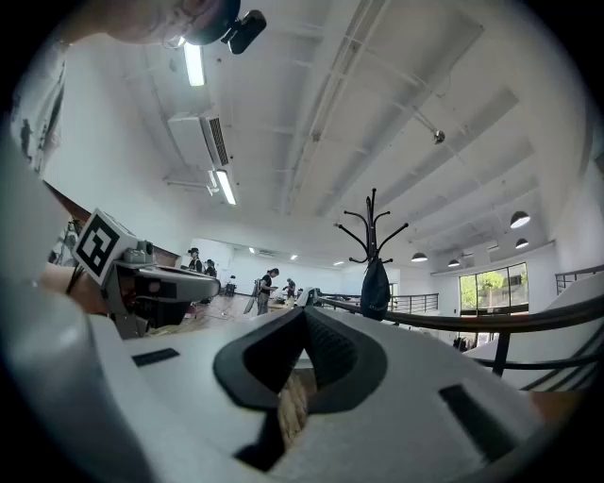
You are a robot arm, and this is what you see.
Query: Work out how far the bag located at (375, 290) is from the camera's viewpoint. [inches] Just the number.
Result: 22.7
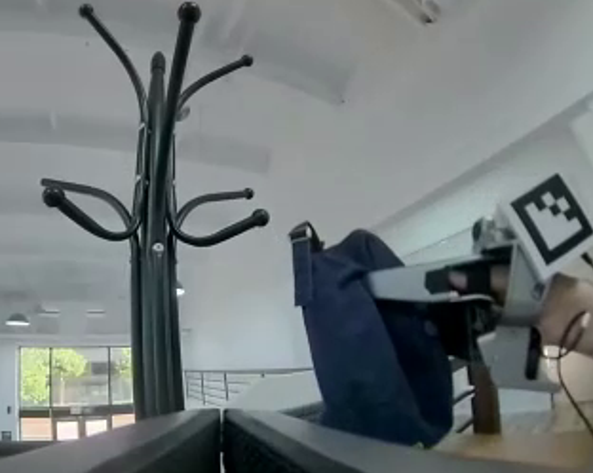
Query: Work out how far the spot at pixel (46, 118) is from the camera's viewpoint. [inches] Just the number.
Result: 90.4
